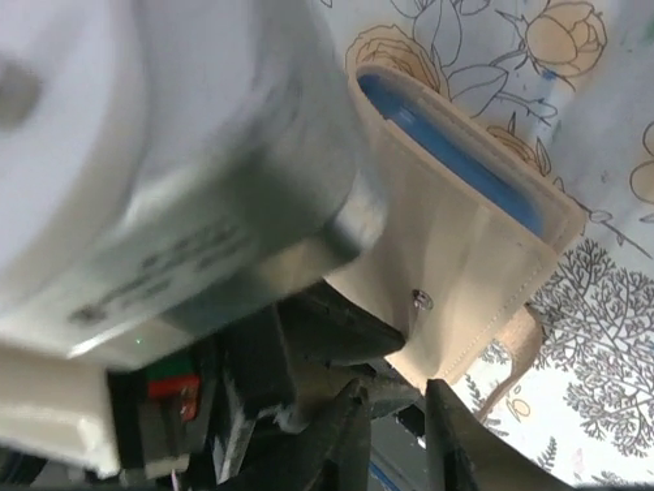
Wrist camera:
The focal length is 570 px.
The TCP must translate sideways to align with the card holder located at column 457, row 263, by 2 cm right.
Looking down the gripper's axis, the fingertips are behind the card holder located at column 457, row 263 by 4 cm.
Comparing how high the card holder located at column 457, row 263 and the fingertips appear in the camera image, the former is higher.
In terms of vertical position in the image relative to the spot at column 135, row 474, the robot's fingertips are further up.
